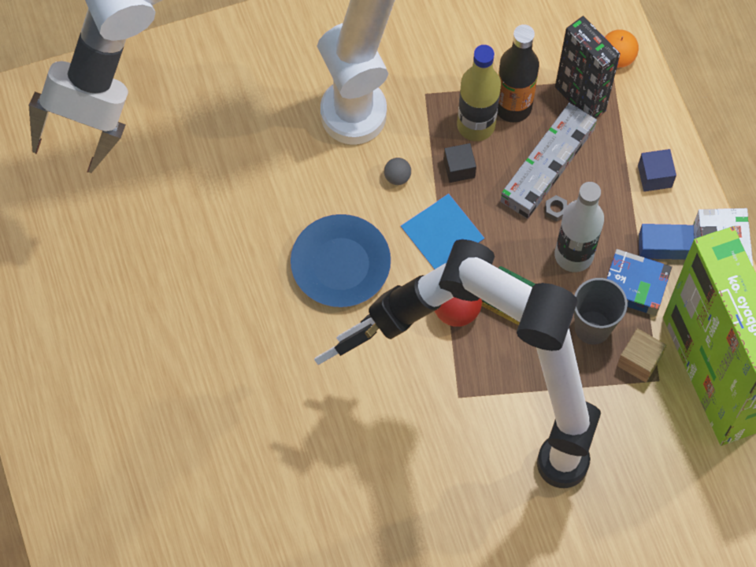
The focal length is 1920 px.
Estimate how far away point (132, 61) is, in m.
3.05
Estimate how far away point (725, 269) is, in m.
2.60
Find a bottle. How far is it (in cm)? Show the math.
Location: (580, 230)
Edges: (562, 222), (600, 231)
Size in pixels = √((600 − 562)² + (231 − 222)²) = 39 px
Actual size ≈ 5.7 cm
Distance from the camera = focal length × actual size ÷ size in pixels = 1920 × 5.7 ÷ 39 = 280.6 cm
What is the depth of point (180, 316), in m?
2.89
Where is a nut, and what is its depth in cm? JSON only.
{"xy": [555, 201], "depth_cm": 295.4}
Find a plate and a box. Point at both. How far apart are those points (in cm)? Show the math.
Plate: at (340, 260), depth ≈ 292.3 cm
Box: at (640, 280), depth ≈ 288.5 cm
Offset across the image ≈ 45.2 cm
Depth offset = 292.3 − 288.5 = 3.8 cm
Total distance = √(offset across the image² + depth offset²) = √(45.2² + 3.8²) = 45.4 cm
